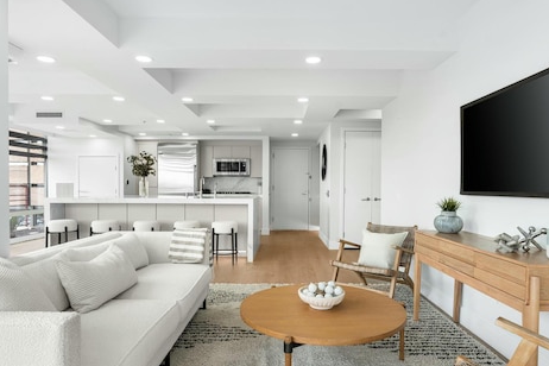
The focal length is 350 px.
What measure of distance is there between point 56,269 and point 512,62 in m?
3.17

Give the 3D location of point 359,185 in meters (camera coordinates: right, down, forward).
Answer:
(1.53, 0.06, 6.22)

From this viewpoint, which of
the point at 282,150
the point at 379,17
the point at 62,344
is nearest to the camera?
the point at 62,344

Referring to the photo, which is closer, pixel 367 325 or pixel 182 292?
pixel 367 325

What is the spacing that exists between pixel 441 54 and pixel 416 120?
0.94 m

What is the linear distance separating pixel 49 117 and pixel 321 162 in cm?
530

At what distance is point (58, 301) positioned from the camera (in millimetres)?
2018

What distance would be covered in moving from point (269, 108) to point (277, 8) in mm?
3196

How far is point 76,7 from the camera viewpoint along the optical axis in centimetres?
245

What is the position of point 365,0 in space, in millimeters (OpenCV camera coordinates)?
(709, -1410, 2722)

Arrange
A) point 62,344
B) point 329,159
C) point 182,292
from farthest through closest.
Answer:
point 329,159 → point 182,292 → point 62,344

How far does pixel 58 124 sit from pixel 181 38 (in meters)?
4.83

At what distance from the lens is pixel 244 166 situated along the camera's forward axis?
8.73m

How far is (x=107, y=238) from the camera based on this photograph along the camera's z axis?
3.20 meters

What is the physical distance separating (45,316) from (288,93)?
361cm

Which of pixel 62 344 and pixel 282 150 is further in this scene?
pixel 282 150

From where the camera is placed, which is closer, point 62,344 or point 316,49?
point 62,344

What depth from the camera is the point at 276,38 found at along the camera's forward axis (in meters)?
2.95

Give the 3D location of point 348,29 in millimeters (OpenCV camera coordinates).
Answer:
(630, -1292, 2957)

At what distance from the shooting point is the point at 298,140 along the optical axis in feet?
29.8

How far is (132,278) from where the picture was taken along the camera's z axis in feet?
8.31

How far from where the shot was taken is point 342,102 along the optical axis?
15.5ft
